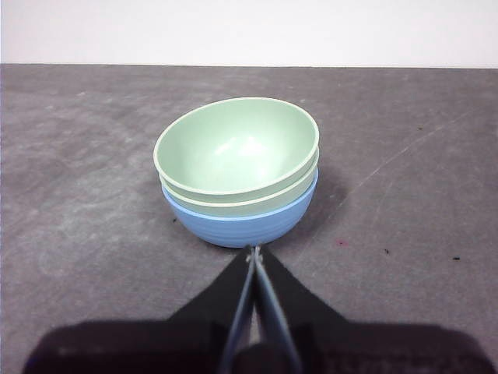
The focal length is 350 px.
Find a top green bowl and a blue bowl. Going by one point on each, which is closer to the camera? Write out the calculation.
Top green bowl: at (234, 149), depth: about 35.4 cm
Blue bowl: at (260, 229), depth: about 26.4 cm
Depths: 26.4 < 35.4
Answer: blue bowl
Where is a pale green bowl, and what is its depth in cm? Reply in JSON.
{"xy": [268, 202], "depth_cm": 25.0}
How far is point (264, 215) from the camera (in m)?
0.255
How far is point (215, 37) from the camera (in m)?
0.734
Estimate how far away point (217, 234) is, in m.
0.266
